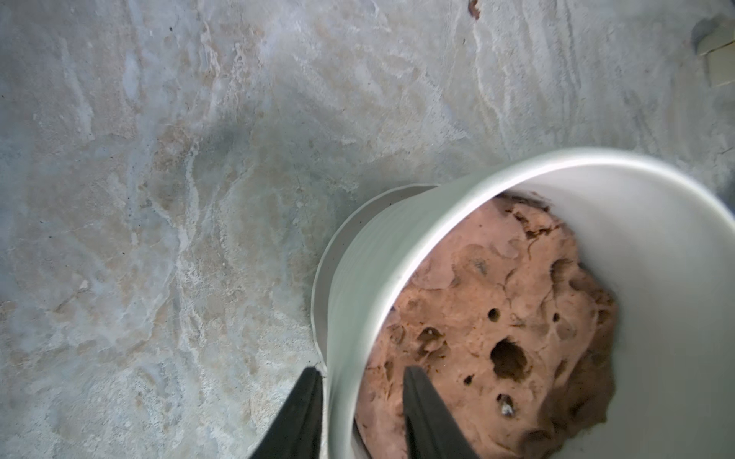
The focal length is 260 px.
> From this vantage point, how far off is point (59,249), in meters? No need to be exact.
The depth is 0.21 m.
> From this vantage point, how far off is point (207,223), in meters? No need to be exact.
The depth is 0.23 m.
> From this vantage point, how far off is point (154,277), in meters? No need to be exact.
The depth is 0.23 m.
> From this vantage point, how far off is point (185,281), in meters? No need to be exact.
The depth is 0.23 m.
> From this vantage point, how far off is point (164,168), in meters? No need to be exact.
The depth is 0.22 m.
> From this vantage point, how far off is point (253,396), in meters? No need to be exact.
The depth is 0.24 m.
